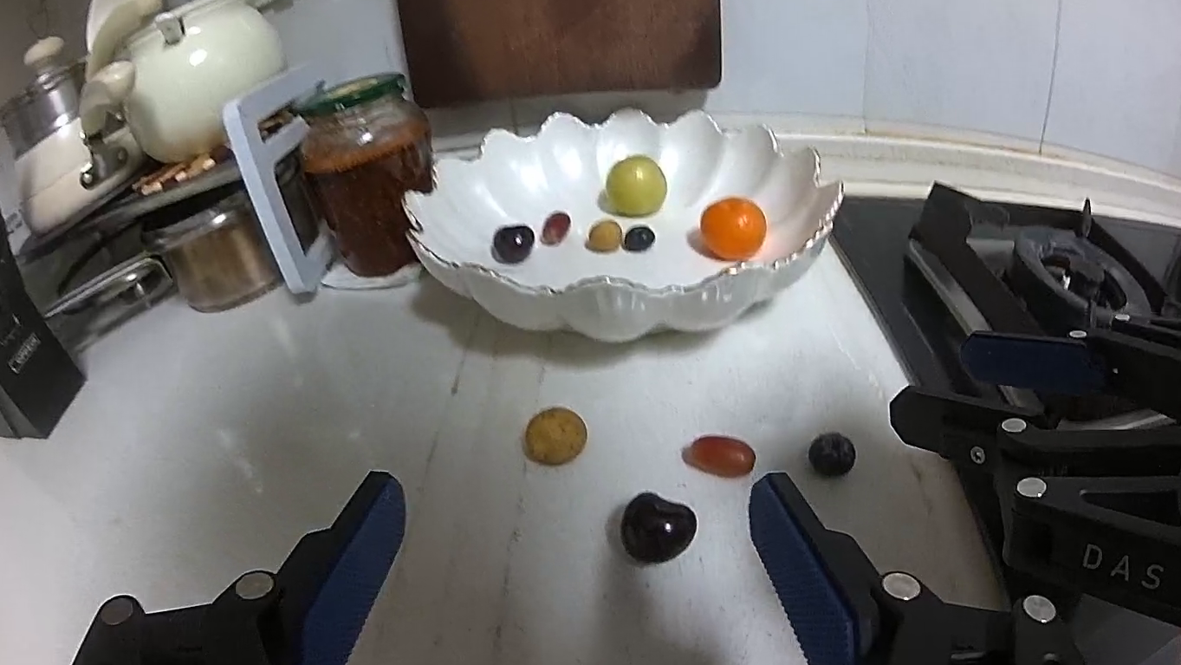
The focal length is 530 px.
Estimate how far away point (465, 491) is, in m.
0.237
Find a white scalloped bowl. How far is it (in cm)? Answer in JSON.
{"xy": [635, 312], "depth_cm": 24.6}
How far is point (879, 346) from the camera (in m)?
0.279
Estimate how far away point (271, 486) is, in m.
0.245
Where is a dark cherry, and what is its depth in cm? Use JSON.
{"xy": [657, 526], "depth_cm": 18.9}
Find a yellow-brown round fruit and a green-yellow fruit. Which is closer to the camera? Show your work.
Yellow-brown round fruit: at (554, 435), depth ≈ 23.2 cm
Green-yellow fruit: at (635, 186), depth ≈ 39.0 cm
Depths: 23.2 < 39.0
Closer: yellow-brown round fruit
